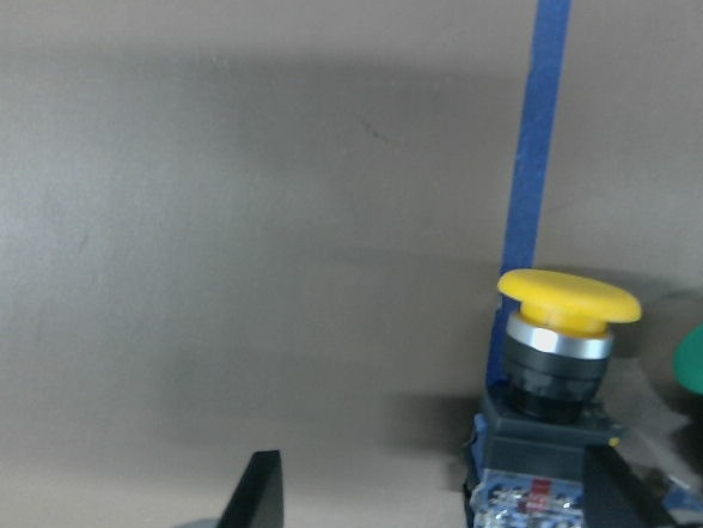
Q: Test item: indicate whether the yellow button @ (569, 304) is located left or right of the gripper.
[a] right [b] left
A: [a]
